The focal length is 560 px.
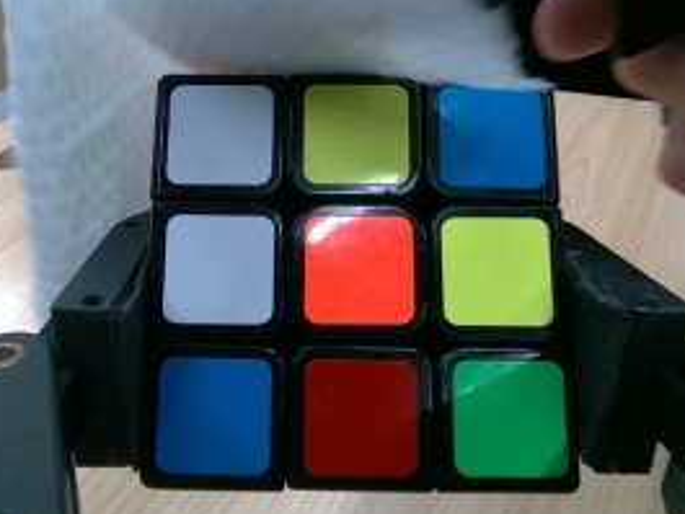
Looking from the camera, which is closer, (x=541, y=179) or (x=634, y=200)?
(x=541, y=179)

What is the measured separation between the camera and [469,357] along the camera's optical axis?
0.275ft

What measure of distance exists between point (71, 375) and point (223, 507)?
147 millimetres

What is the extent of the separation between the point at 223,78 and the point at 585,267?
6.3 cm

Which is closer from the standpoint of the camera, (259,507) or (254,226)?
(254,226)

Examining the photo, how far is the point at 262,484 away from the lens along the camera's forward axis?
8.0cm

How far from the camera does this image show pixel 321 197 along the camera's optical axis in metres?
0.086

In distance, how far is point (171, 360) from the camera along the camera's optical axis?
0.080m

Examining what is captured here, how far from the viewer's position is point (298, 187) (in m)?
0.086

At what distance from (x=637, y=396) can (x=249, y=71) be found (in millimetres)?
73

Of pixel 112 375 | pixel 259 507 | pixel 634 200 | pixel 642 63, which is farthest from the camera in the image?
pixel 634 200

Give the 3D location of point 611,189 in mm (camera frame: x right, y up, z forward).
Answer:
(154, 39, 341)

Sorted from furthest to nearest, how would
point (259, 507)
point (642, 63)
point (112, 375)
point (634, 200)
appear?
1. point (634, 200)
2. point (259, 507)
3. point (642, 63)
4. point (112, 375)

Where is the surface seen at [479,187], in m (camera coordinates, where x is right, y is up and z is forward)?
(0.021, 0.011, 0.088)

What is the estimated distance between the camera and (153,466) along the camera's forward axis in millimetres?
79

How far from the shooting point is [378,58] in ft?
0.286

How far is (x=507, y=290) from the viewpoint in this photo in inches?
3.38

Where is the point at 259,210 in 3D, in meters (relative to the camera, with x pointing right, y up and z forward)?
(-0.013, 0.007, 0.085)

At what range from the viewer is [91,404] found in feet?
0.237

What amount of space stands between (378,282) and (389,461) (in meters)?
0.025

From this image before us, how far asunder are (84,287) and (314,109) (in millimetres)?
44

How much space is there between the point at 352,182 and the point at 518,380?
0.038 metres

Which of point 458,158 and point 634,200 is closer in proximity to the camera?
point 458,158
